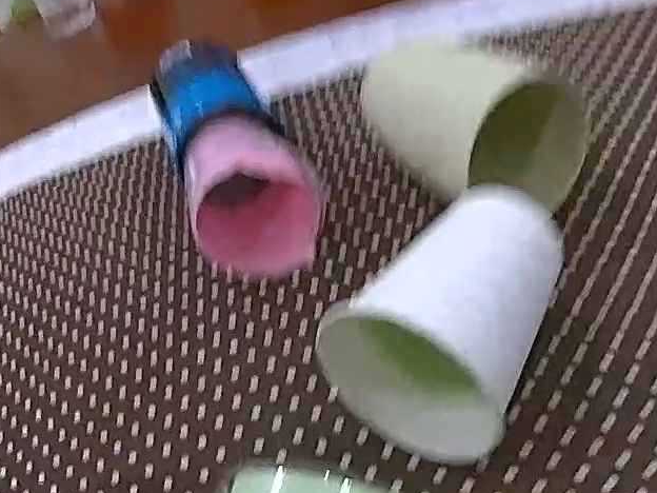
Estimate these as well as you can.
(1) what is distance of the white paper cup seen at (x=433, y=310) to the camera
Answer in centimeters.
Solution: 19.8 cm
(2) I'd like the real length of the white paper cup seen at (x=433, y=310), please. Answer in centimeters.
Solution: 10.4 cm
